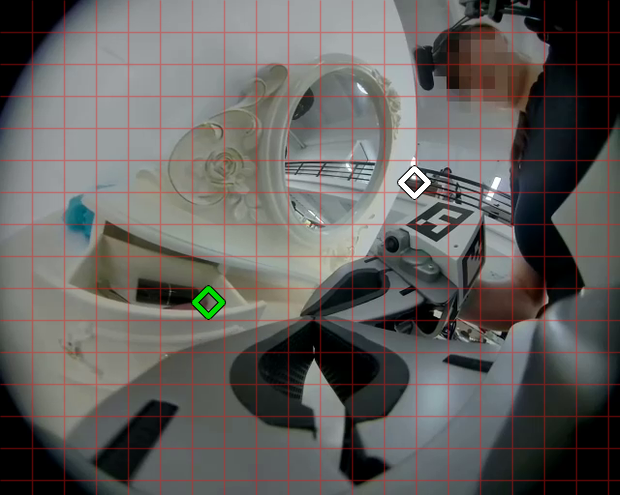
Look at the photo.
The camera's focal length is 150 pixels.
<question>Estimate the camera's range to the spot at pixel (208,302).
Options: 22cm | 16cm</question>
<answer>16cm</answer>
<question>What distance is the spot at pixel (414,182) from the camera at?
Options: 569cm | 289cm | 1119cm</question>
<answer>289cm</answer>
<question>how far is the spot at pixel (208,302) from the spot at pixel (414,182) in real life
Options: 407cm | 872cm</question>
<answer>407cm</answer>
